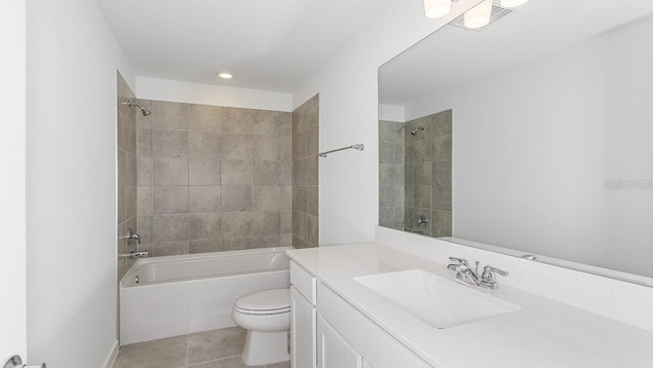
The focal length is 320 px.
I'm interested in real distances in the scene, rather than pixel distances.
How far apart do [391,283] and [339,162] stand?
4.52ft

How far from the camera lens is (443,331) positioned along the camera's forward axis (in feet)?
2.80

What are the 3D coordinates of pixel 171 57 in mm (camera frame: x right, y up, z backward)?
(-1314, 1079, -2727)

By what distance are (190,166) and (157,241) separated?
834mm

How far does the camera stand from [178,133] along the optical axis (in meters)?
3.36

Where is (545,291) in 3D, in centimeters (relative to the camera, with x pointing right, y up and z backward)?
(74, -36, -108)

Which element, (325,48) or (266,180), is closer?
(325,48)

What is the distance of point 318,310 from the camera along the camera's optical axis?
142 centimetres

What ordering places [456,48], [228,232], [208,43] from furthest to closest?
[228,232], [208,43], [456,48]

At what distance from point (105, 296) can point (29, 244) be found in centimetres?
119

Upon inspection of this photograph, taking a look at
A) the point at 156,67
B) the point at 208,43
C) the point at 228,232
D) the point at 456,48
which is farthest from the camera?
the point at 228,232

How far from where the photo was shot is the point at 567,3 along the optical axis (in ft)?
3.42

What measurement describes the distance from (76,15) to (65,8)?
16cm

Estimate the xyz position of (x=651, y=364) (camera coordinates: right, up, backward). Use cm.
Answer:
(70, -39, -69)

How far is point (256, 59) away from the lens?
2791mm

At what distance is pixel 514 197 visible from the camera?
1234 millimetres

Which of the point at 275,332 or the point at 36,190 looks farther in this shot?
the point at 275,332

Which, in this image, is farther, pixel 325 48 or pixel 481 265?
pixel 325 48

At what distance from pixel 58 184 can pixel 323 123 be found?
1.99m

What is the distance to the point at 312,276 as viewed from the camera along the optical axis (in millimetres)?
1474

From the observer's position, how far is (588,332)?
0.83 meters

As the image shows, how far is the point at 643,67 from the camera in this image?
0.86m

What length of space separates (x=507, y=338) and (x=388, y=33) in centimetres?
173
